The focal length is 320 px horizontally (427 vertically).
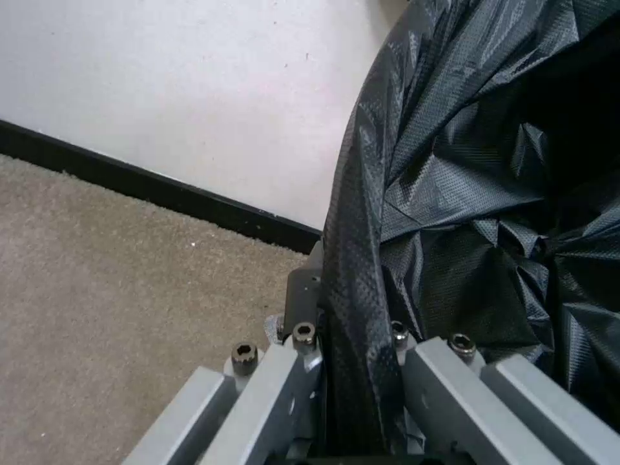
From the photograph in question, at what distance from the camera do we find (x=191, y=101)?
1.564 feet

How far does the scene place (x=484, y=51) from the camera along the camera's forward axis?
0.480ft

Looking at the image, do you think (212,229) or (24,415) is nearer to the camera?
(24,415)

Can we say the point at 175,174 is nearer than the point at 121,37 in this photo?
No

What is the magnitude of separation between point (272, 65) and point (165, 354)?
1.151 feet

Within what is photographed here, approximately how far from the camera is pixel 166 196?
57.4cm

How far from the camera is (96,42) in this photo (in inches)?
16.94

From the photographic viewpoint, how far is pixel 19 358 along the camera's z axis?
0.400 meters

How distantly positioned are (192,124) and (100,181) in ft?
0.666

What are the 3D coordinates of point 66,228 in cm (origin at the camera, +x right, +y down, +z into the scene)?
(-39.2, -0.8, 50.4)

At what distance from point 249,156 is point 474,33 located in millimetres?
427

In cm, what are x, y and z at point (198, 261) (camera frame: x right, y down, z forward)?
(-19.5, 3.5, 55.7)

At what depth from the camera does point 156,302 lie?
49.5 cm

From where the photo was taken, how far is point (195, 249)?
0.567m

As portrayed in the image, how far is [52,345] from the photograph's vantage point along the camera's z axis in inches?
16.47

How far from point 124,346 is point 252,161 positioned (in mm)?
286

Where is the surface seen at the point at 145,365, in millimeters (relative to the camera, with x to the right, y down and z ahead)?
(-232, 138, 445)

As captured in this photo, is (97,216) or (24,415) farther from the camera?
(97,216)

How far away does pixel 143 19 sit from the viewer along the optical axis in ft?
1.359

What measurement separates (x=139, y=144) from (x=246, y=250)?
226 mm

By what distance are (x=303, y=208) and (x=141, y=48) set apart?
0.315m
